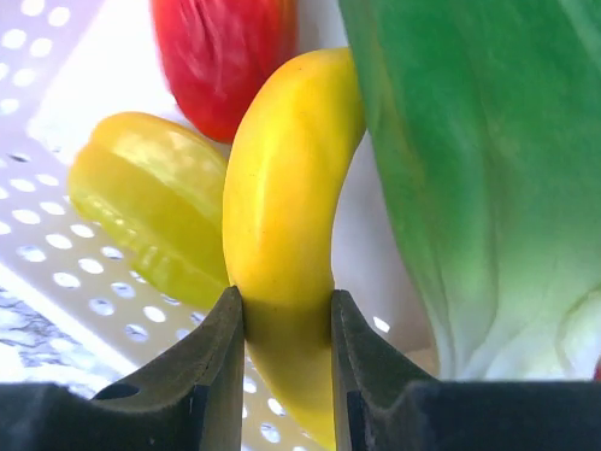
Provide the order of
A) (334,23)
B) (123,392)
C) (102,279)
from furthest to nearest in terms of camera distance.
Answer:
(334,23), (102,279), (123,392)

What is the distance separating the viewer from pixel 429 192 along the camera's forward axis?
0.420 ft

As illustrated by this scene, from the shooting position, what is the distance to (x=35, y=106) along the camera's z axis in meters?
0.224

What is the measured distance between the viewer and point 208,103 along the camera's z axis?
6.96 inches

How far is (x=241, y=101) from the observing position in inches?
6.92

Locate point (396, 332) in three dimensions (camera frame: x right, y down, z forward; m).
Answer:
(0.047, 0.052, 0.229)

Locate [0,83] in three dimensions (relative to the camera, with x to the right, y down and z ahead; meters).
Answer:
(-0.125, -0.059, 0.200)

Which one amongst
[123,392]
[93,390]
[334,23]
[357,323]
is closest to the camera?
[123,392]

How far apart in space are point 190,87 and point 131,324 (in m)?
0.089

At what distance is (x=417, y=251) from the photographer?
135 millimetres

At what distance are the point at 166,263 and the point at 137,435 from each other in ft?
0.474

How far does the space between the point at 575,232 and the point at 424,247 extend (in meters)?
0.041

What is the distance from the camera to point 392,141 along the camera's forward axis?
12.8 cm

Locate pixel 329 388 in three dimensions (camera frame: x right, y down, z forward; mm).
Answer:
(9, 50, 144)

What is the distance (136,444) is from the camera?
0.157 feet

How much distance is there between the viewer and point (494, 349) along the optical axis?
5.51 inches

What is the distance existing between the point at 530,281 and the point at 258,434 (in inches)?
4.48

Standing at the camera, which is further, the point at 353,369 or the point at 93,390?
the point at 93,390

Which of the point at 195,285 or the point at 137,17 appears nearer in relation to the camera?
the point at 195,285

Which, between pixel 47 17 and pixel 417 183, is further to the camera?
pixel 47 17

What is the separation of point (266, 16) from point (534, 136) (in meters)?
0.102

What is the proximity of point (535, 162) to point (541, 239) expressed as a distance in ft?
0.073

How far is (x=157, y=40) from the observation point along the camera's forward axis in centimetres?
17.8
